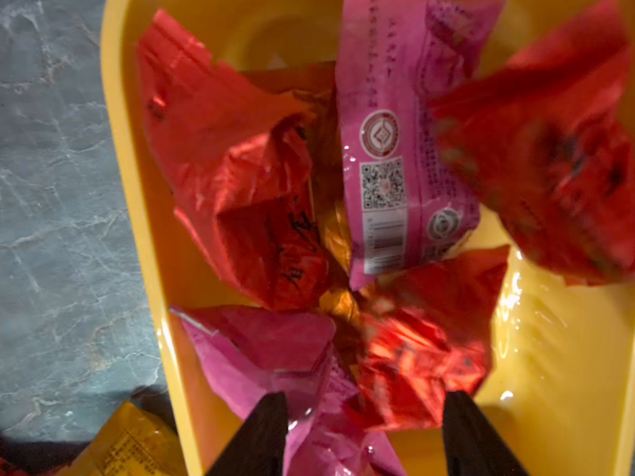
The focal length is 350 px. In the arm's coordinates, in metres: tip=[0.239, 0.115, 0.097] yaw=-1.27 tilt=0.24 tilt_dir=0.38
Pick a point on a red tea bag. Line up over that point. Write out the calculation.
Red tea bag: at (536, 142)
Going straight down, the gripper lands at: (365, 280)
Error right in the picture ≈ 0.044 m
Error up in the picture ≈ 0.069 m
Picture right, in the arm's axes = (cos(yaw), sin(yaw)) = (cos(-1.27), sin(-1.27)) = (0.296, -0.955)
Picture up, in the arm's axes = (-sin(yaw), cos(yaw)) = (0.955, 0.296)
Move = error right × picture right + error up × picture up = 0.044 × (0.296, -0.955) + 0.069 × (0.955, 0.296) = (0.079, -0.022) m
Goal = tip + move = (0.239, 0.115) + (0.079, -0.022) = (0.318, 0.093) m
Distance to move = √(0.079² + (-0.022)²) = 0.082 m
Already lined up (within 0.02 m)? 0.082 ≥ 0.02, so no
